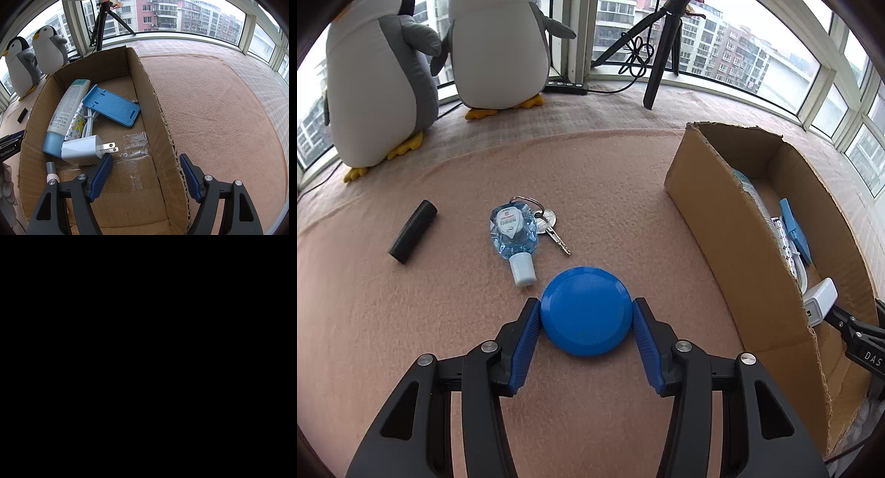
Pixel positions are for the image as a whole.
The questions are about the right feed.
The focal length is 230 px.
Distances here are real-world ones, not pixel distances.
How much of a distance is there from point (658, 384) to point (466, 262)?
13.0 centimetres

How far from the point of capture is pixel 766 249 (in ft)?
0.285

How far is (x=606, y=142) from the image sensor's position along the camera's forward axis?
0.672ft

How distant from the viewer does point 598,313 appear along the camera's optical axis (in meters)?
0.108

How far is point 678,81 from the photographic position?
326mm

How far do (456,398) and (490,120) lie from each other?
0.277 meters

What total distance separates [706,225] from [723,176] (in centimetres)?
3.9

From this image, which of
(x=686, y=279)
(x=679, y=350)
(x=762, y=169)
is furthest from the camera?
(x=762, y=169)

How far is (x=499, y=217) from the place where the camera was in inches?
5.22

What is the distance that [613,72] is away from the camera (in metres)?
0.300

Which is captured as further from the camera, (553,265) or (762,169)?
(762,169)

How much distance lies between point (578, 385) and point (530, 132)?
0.225m

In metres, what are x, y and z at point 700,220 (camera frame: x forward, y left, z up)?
(0.140, -0.078, 0.016)

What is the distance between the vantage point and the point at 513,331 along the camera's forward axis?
0.282 feet

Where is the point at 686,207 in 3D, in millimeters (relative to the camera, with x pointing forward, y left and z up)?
(152, -73, 27)

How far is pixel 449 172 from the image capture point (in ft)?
0.573

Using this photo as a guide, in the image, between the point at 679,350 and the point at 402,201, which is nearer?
the point at 679,350
